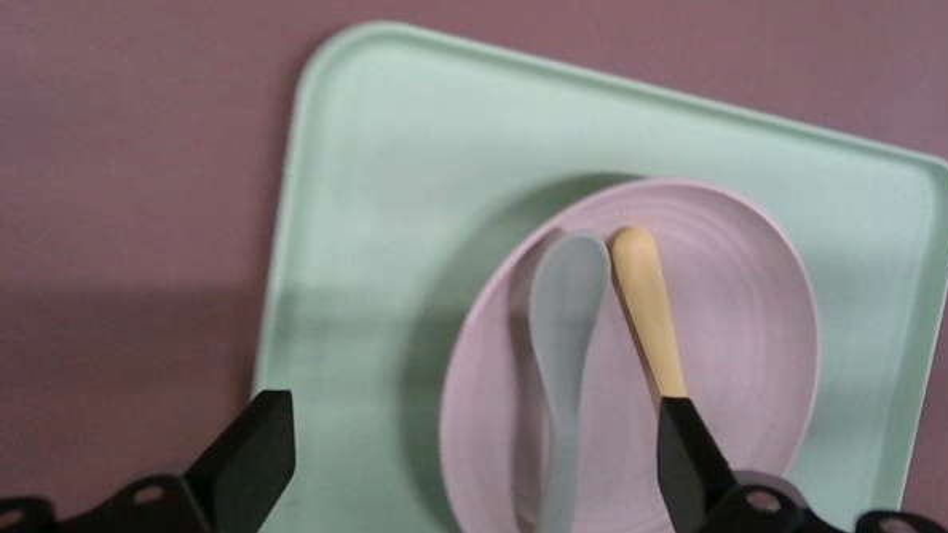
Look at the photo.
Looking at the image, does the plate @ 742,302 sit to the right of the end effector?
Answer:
yes
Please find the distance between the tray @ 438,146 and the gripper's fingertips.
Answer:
12.0 centimeters
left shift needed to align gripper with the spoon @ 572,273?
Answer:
no
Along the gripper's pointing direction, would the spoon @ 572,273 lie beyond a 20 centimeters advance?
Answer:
no
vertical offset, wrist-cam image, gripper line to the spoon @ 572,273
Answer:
2.2 centimeters up
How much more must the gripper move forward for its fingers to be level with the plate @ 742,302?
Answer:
13.9 centimeters
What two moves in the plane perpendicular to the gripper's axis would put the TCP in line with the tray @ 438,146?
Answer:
2.1 centimeters left and 7.5 centimeters up
